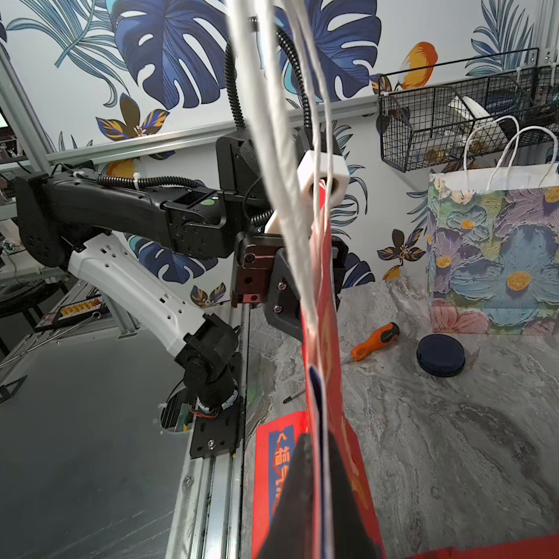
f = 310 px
The estimated depth of the dark round lid at (439, 352) from the camera is 55.8 centimetres.
The estimated width of the dark round lid at (439, 352) is 8.2 centimetres.
The actual distance between the dark round lid at (439, 352) and the bag at (507, 220) is close to 23.6 centimetres.
From the viewpoint of this photo, the bag at (507, 220) is 50.0 centimetres away.
